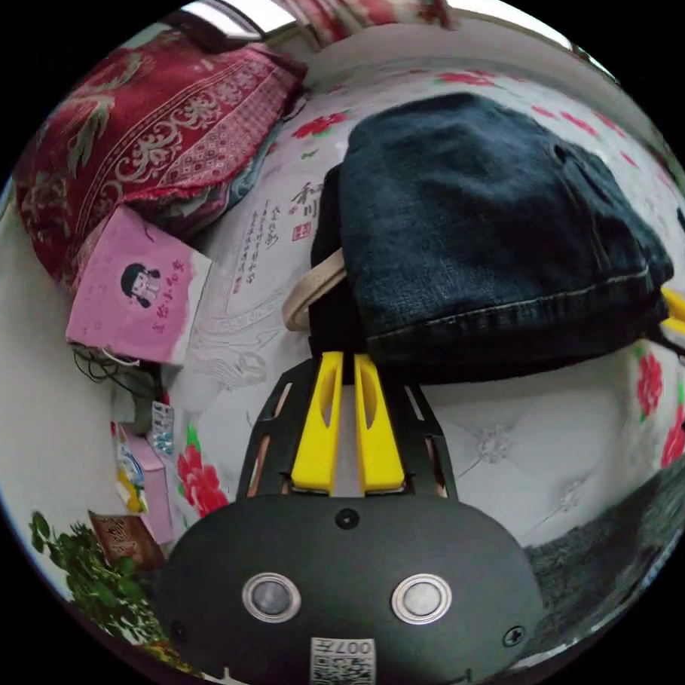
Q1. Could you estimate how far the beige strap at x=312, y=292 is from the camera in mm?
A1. The beige strap at x=312, y=292 is at a depth of 145 mm.

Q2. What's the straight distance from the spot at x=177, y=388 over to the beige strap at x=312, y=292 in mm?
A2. The distance from the spot at x=177, y=388 to the beige strap at x=312, y=292 is 296 mm.

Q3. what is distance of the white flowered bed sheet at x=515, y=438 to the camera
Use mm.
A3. The distance from the camera to the white flowered bed sheet at x=515, y=438 is 115 mm.

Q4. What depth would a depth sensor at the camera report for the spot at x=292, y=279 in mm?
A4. The spot at x=292, y=279 appears at a camera distance of 223 mm.

